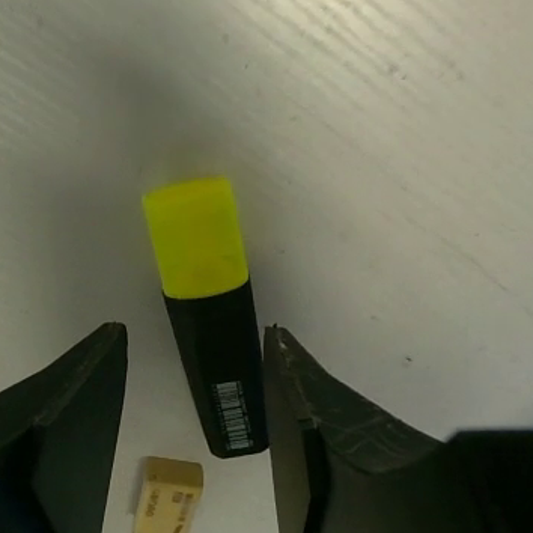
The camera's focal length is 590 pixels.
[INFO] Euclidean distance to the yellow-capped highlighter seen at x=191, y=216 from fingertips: 1.4 inches
